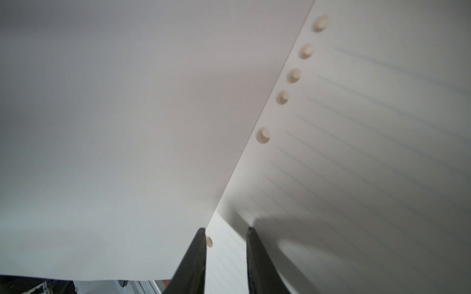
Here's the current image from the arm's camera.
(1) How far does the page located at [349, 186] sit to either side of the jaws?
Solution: 4.7 centimeters to the right
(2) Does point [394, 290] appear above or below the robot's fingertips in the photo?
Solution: below
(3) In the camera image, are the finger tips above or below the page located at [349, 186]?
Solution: below
